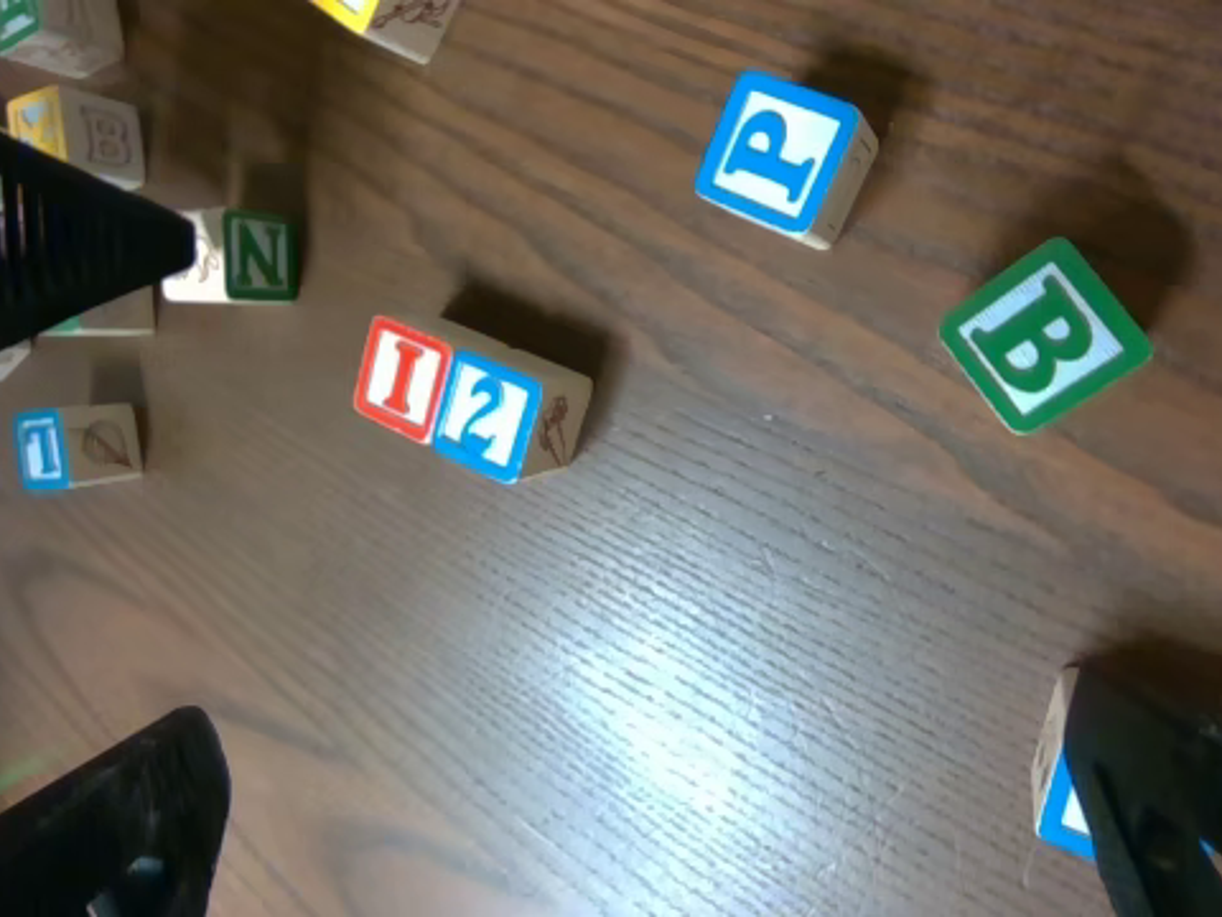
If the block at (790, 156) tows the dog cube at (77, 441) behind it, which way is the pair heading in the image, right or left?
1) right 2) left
1
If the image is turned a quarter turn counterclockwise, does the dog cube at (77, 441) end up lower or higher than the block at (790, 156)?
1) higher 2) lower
2
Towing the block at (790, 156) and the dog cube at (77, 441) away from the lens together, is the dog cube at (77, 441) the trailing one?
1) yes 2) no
2
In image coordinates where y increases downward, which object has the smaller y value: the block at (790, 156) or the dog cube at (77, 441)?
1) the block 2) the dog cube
1
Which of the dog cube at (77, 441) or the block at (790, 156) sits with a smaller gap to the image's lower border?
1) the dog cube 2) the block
1
